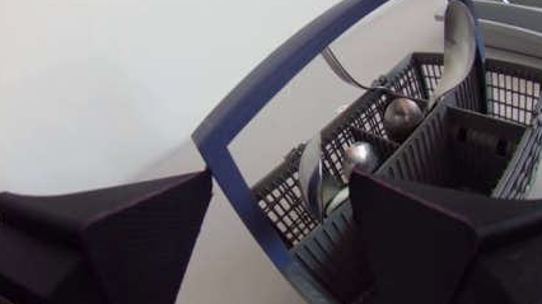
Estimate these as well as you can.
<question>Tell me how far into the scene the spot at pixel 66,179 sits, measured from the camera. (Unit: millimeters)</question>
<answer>627</answer>
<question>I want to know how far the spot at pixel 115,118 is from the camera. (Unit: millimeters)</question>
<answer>614</answer>
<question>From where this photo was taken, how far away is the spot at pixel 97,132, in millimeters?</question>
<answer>612</answer>
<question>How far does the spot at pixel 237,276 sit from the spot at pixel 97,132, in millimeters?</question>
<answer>518</answer>
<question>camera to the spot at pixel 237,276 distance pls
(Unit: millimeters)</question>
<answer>310</answer>
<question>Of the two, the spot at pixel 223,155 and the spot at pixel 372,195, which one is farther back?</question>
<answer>spot at pixel 223,155</answer>
